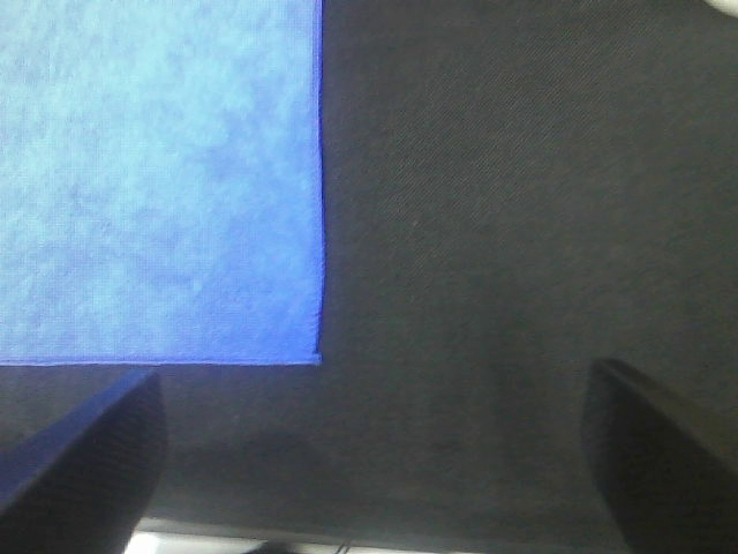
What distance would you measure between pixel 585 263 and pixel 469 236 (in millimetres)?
60

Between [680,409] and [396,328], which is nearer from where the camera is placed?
[680,409]

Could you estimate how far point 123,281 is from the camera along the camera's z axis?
353 mm

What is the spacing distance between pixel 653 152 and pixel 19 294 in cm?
38.1

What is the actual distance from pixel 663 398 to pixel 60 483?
95 millimetres

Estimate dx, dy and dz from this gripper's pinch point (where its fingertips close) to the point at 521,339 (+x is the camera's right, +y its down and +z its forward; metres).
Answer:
(0.078, 0.011, 0.174)

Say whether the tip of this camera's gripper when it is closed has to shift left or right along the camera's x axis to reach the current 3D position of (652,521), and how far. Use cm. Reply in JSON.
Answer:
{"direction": "right", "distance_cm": 4.7}

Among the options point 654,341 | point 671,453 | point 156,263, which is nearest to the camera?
point 671,453

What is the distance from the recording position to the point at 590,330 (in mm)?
288

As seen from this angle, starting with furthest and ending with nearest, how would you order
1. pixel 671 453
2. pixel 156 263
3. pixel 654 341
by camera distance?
pixel 156 263 > pixel 654 341 > pixel 671 453

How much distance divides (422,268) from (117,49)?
10.09 inches

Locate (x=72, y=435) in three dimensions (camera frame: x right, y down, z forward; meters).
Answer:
(-0.046, 0.027, 0.089)

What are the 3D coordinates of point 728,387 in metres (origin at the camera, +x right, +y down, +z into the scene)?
(0.166, 0.060, 0.270)

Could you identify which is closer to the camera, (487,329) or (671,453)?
(671,453)

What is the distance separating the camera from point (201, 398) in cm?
32.8

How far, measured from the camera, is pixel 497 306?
0.987 feet

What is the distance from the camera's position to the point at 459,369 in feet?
0.980

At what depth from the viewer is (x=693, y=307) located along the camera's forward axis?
280 millimetres

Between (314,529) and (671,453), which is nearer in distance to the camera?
(671,453)

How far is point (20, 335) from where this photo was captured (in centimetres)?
36.2

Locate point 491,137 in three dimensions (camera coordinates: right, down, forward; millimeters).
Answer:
(68, -66, 320)

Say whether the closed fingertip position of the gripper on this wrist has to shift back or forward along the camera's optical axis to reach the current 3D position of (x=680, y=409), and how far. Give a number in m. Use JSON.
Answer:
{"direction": "back", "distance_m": 0.026}

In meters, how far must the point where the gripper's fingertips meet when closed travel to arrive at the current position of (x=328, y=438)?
0.199

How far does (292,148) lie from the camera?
34.6 centimetres

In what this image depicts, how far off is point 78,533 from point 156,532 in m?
0.266

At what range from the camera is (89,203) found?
0.369 metres

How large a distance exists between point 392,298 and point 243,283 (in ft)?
0.291
